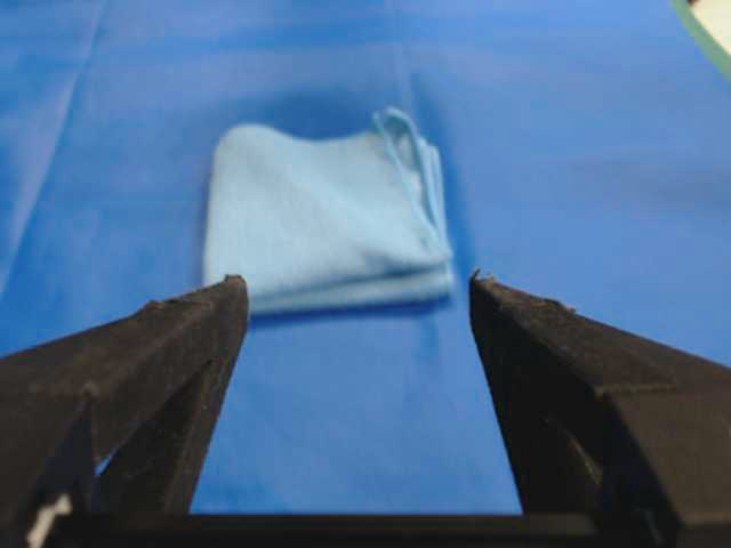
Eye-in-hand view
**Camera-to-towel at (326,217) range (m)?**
roughly 0.447 m

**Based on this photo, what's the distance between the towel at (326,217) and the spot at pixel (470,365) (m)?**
roughly 0.129 m

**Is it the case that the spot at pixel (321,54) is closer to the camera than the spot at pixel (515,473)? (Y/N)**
N

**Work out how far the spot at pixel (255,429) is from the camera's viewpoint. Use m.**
roughly 0.370 m

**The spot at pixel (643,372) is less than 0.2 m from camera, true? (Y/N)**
Y

